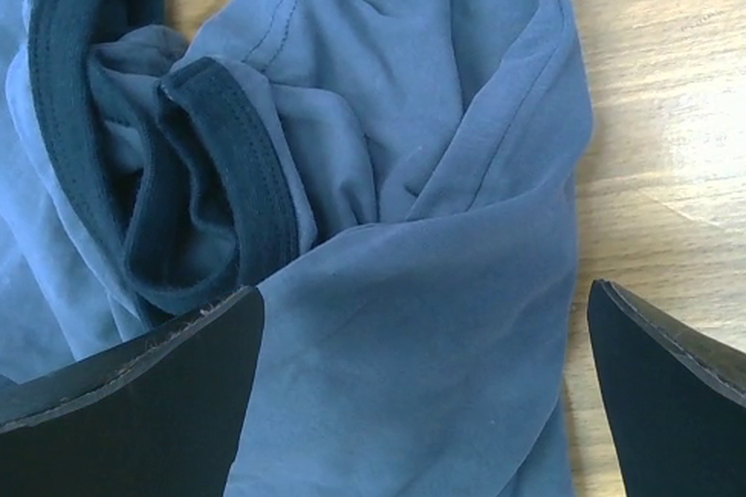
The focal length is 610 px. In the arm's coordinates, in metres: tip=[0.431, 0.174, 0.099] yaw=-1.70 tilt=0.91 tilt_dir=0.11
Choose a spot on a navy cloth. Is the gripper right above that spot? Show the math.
Navy cloth: pixel (358, 146)
Where the gripper would land: (449, 287)
Offset right in the image ~ -0.033 m
Offset up in the image ~ 0.043 m
Image right, in the arm's axes = (cos(yaw), sin(yaw)) = (cos(-1.70), sin(-1.70)) = (-0.129, -0.992)
Image up, in the arm's axes = (-sin(yaw), cos(yaw)) = (0.992, -0.129)
Move = offset right * image right + offset up * image up = -0.033 * (-0.129, -0.992) + 0.043 * (0.992, -0.129) = (0.047, 0.027) m
New position = tip + move = (0.431, 0.174) + (0.047, 0.027) = (0.478, 0.201) m
Length of the move = sqrt(0.047**2 + 0.027**2) = 0.054 m
Lined up (within 0.02 m)? 0.054 >= 0.02, so no
